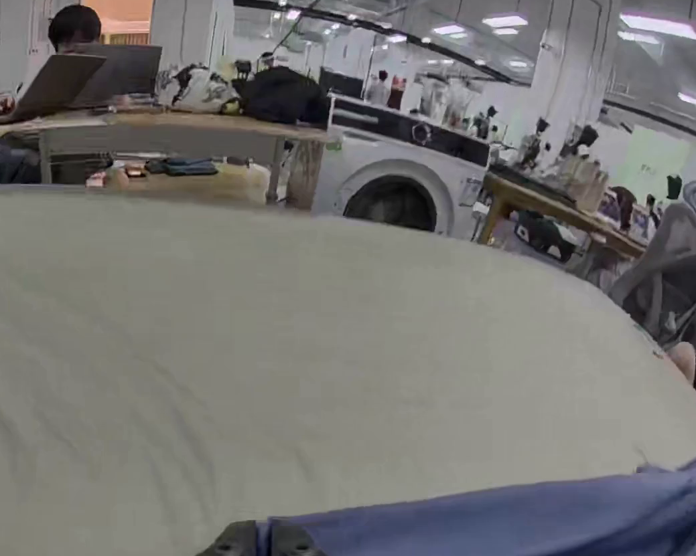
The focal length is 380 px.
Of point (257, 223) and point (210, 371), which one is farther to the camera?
point (257, 223)

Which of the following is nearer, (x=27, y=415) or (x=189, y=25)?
(x=27, y=415)

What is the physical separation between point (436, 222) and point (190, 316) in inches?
44.40

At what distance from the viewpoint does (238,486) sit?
0.772 feet

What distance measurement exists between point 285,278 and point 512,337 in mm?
377

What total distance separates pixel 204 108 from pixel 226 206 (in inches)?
15.41

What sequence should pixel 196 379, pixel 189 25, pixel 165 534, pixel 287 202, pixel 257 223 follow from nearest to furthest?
1. pixel 165 534
2. pixel 196 379
3. pixel 257 223
4. pixel 287 202
5. pixel 189 25

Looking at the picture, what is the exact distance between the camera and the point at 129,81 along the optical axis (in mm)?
1014

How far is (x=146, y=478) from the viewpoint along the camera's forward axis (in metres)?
0.213

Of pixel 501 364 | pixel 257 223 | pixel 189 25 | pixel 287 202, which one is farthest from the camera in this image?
pixel 189 25

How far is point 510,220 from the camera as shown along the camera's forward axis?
464.5 centimetres

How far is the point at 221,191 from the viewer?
4.559 feet

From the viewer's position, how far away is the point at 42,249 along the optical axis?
1.483ft

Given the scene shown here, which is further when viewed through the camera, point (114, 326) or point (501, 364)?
point (501, 364)

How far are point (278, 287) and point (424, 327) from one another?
0.692 feet

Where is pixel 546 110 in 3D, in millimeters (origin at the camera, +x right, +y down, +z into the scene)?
(3321, -2822, 5551)

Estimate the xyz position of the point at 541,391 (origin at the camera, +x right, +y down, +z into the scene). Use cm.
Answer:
(27.6, 14.1, 48.2)

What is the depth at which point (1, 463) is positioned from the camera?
0.555 ft

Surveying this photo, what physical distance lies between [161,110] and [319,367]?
3.029ft

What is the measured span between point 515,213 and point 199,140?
443.1 cm

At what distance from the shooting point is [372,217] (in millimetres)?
1323

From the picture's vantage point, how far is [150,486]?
0.209 meters

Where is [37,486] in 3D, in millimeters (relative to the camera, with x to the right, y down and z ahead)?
(-208, 137, 170)
